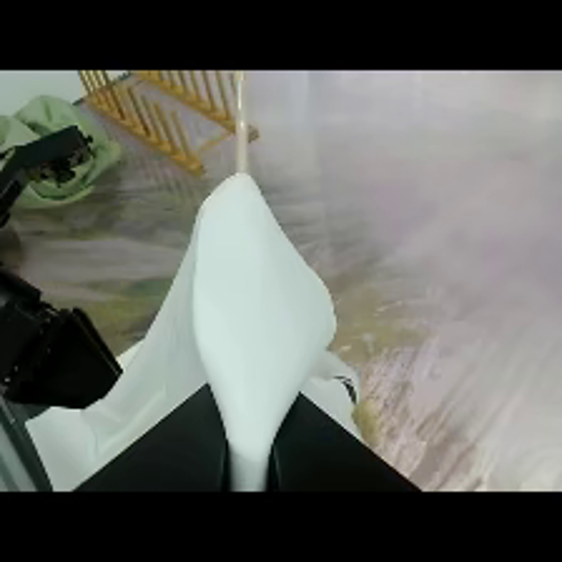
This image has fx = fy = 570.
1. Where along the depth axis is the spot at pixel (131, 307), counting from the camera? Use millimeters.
707
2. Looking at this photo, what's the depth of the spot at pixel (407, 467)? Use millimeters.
505
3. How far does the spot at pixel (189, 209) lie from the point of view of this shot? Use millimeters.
808
